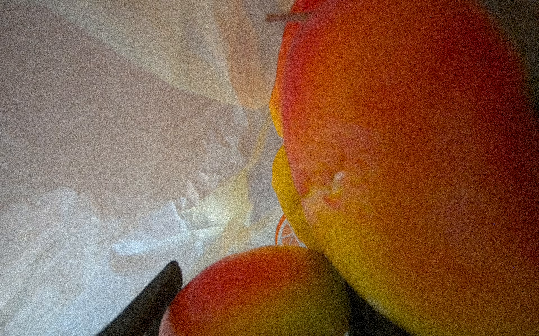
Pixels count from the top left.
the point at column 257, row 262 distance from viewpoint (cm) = 7.5
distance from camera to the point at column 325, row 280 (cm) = 7.0
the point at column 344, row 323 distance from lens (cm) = 6.7
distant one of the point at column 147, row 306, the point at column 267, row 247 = point at column 267, row 247
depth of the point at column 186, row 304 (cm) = 6.6
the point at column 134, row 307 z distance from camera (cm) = 6.2
